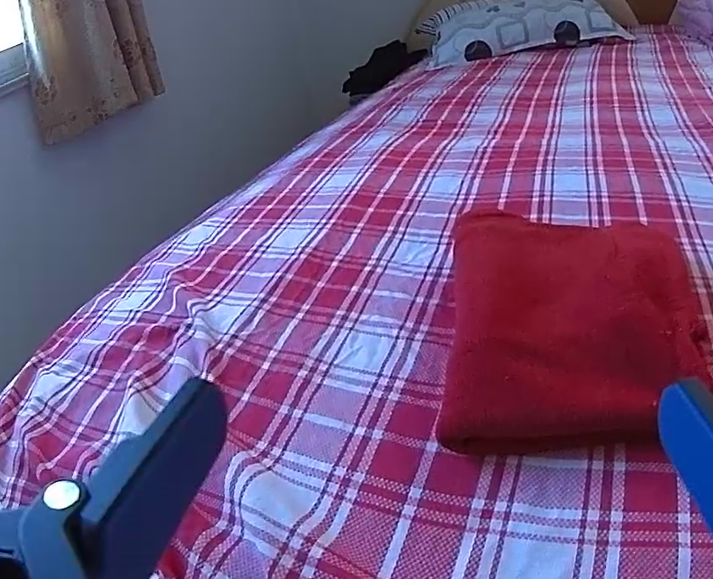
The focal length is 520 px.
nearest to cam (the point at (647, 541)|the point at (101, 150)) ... The point at (647, 541).
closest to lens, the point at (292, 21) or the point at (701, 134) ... The point at (701, 134).
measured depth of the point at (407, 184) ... 68.5 cm.
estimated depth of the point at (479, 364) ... 33.2 cm.
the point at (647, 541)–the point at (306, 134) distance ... 208.9 cm.
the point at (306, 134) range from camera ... 212.9 cm.
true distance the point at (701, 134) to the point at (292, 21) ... 175.3 cm.
